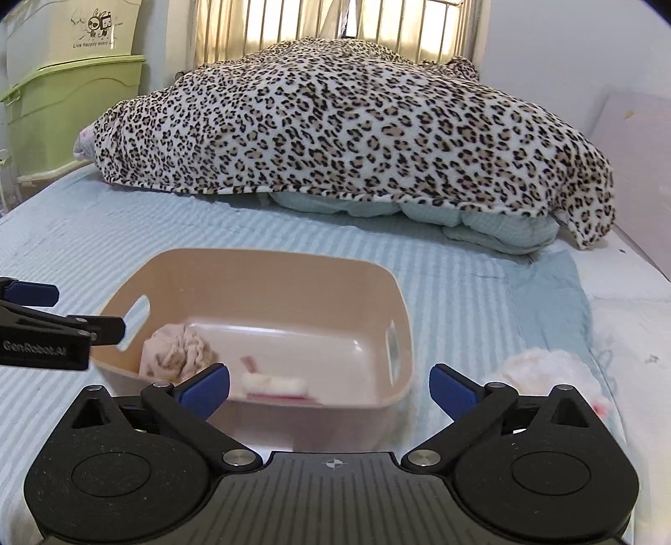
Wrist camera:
camera range to pixel [462, 312] ... 46.7 centimeters
crumpled pink cloth in view ... yes
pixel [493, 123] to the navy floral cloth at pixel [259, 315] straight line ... not in the image
light blue cloth position in the image ... [545, 294]
